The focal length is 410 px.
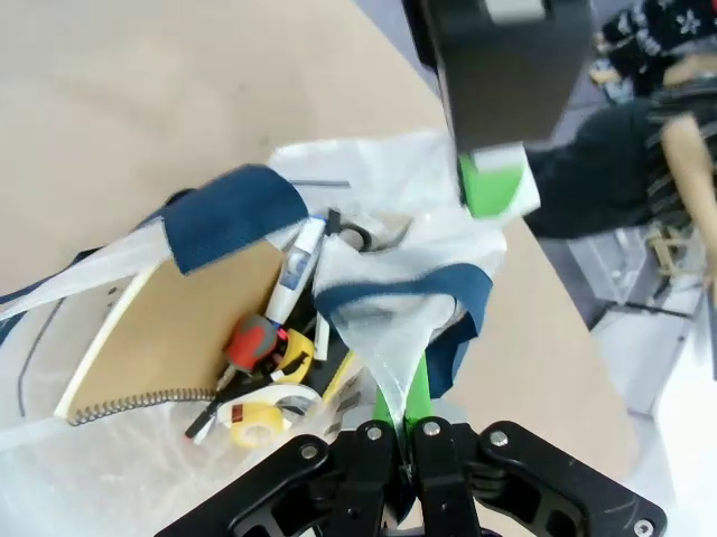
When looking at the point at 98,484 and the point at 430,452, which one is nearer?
the point at 430,452

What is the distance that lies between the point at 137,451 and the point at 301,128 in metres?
0.353

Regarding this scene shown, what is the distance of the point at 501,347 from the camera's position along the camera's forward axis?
43.6 centimetres

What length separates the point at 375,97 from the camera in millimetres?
403

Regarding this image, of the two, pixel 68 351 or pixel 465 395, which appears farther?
pixel 465 395

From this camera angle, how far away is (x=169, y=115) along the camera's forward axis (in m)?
0.345

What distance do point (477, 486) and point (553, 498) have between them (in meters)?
0.025

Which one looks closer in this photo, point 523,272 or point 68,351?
point 68,351

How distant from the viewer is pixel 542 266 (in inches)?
17.85

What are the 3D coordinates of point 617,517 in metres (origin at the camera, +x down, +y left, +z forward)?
(0.052, -0.058, 0.065)

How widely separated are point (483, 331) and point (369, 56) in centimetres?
32.8

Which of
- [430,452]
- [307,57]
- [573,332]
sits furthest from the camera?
[573,332]

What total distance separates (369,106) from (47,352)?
0.404 m

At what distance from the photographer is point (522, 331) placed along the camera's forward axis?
0.444 m

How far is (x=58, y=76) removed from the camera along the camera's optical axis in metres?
0.306

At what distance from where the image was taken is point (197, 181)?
353 millimetres

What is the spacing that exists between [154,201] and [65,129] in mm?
128

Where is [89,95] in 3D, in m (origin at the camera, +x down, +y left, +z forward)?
(-0.185, 0.263, 0.319)

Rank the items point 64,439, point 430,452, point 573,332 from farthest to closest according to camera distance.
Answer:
point 573,332, point 64,439, point 430,452

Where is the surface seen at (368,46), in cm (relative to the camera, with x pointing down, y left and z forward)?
(-26.0, -1.8, 40.3)

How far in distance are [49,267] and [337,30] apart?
1.262 feet

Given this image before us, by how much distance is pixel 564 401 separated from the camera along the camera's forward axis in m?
0.463

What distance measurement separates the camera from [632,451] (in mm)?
510
